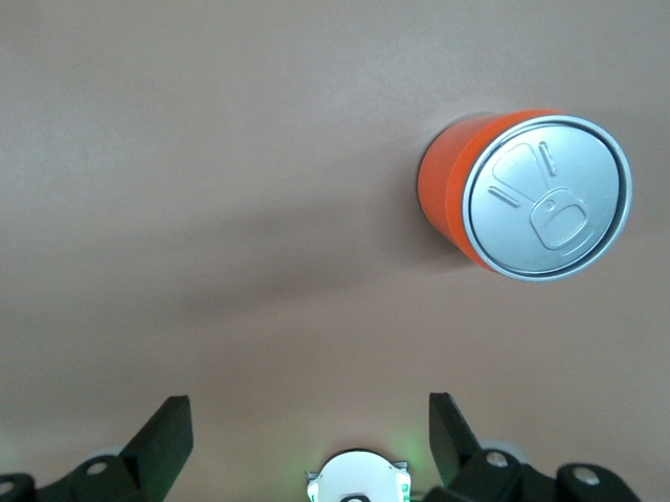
does the point at (642, 62) sit further than 390 millimetres away from the lens
Write 1 for yes and 0 for no.
Answer: 1
How far off is the point at (607, 155) from whoever took this picture? Tell me briefly.
Answer: Roughly 384 millimetres.
Say which is nearer to the lens: the point at (35, 188) or the point at (286, 482). Tell me briefly.
Answer: The closer one is the point at (35, 188).
Please give distance of the point at (642, 62) from the point at (607, 155). Tell me briefly.
Answer: Close to 276 millimetres.
